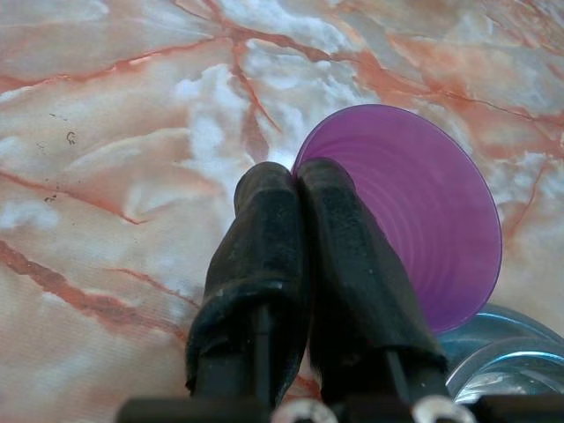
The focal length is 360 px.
distance camera pixel column 519, row 266
=> Approx. 0.249 meters
Range to pixel column 426, row 100?
=> Approx. 0.299 meters
the depth at pixel column 107, row 180?
=> Approx. 0.178 meters
the depth at pixel column 411, row 190?
=> Approx. 0.152 meters
How far is pixel column 148, row 202 from where the picture was taken?
=> Approx. 0.179 meters
